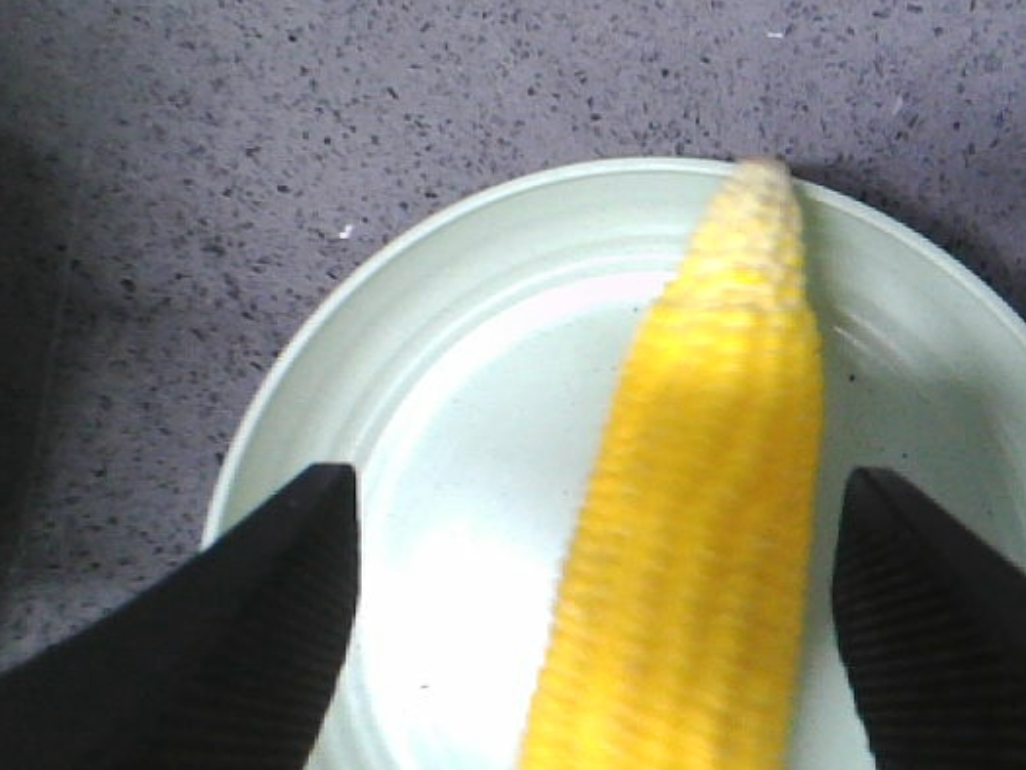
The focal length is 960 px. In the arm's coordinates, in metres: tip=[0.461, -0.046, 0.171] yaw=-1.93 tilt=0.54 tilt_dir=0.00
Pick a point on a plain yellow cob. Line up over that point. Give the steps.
Plain yellow cob: pixel (669, 677)
Where the gripper would land: (660, 503)
Offset right in the image ≈ 0.003 m
Offset up in the image ≈ -0.030 m
Image right, in the arm's axes = (cos(yaw), sin(yaw)) = (cos(-1.93), sin(-1.93)) = (-0.352, -0.936)
Image up, in the arm's axes = (-sin(yaw), cos(yaw)) = (0.936, -0.352)
Move = offset right × image right + offset up × image up = 0.003 × (-0.352, -0.936) + (-0.030) × (0.936, -0.352) = (-0.029, 0.008) m
Target = tip + move = (0.461, -0.046) + (-0.029, 0.008) = (0.432, -0.038) m
Distance to move = √((-0.029)² + 0.008²) = 0.030 m
Lined up already (within 0.02 m)? 0.030 ≥ 0.02, so no
